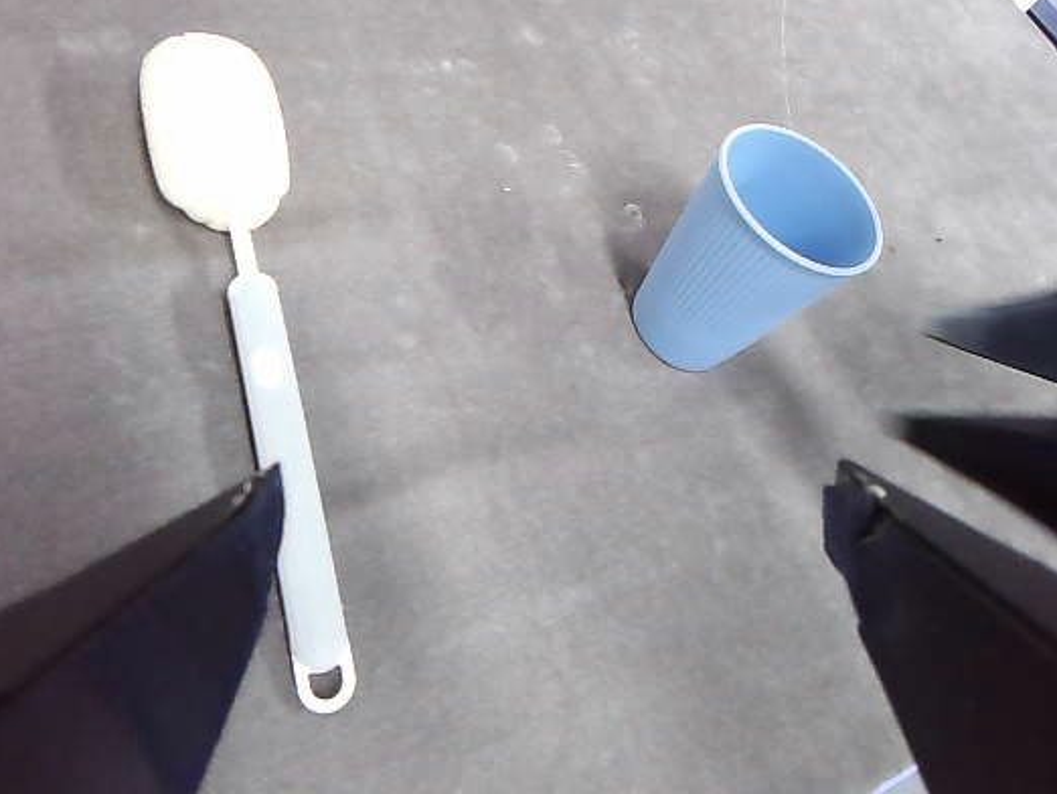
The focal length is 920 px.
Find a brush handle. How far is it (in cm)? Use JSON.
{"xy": [306, 570], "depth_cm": 32.3}
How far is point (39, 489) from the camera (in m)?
0.309
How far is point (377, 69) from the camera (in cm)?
49.7
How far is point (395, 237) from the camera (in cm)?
43.5
